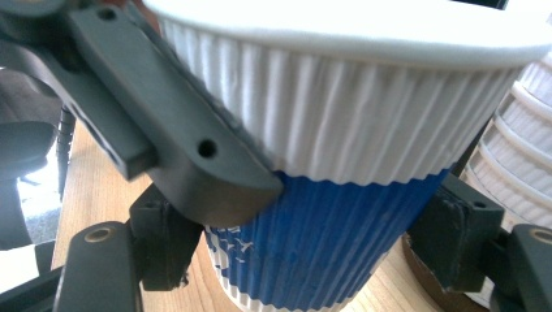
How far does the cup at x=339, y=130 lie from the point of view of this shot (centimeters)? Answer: 4.3 cm
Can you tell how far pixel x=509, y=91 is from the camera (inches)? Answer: 4.4 in
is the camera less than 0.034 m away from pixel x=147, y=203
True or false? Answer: False
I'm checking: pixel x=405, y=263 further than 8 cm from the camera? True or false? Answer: True
